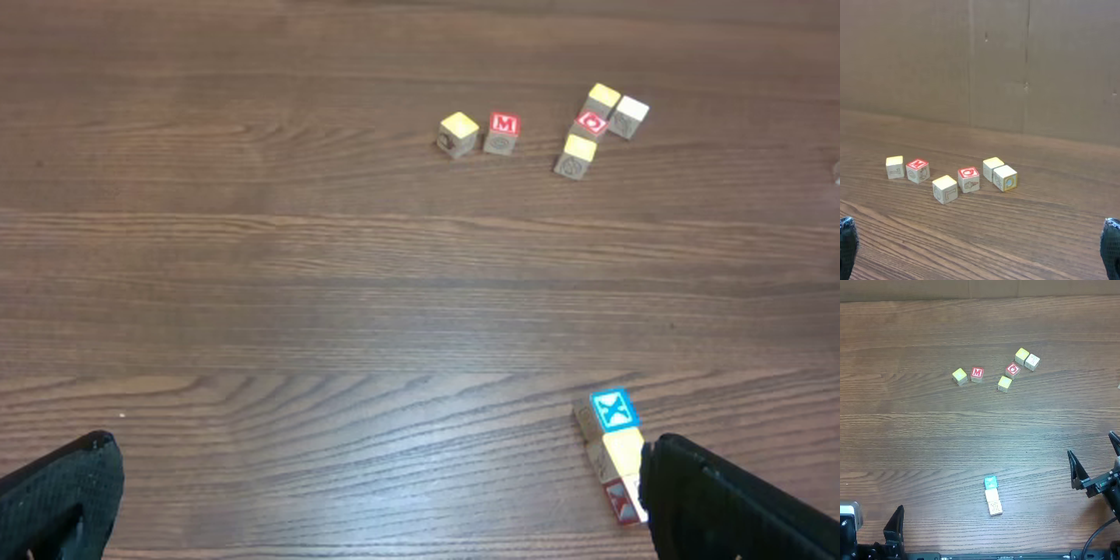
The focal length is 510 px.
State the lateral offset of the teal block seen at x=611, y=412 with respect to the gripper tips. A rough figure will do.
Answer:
right: 18 centimetres
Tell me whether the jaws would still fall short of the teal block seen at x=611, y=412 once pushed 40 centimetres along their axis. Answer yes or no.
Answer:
no
